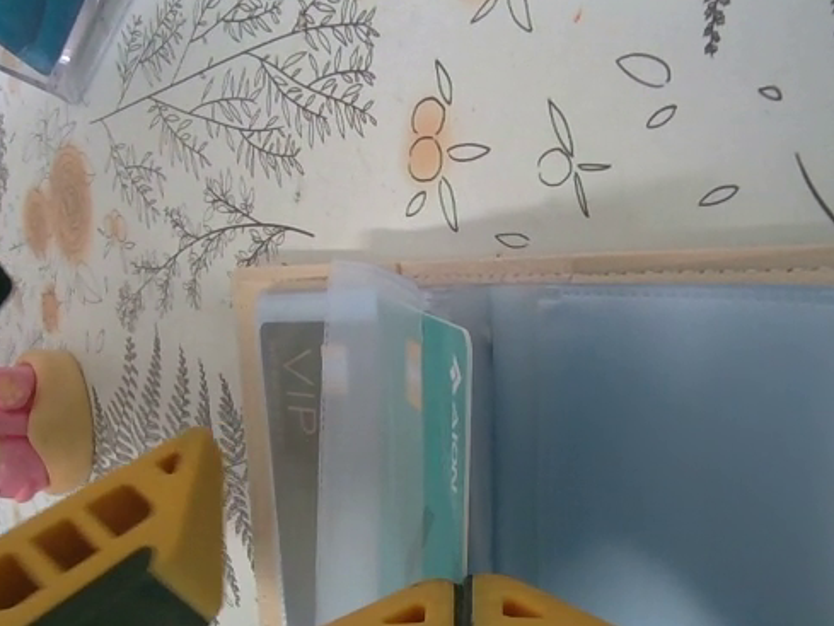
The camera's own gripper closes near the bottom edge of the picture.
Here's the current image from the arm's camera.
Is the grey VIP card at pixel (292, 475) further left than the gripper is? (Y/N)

Y

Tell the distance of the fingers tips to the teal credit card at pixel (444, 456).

3.3 cm in a straight line.

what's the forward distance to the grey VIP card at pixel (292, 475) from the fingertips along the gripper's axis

That'd be 6.1 cm.

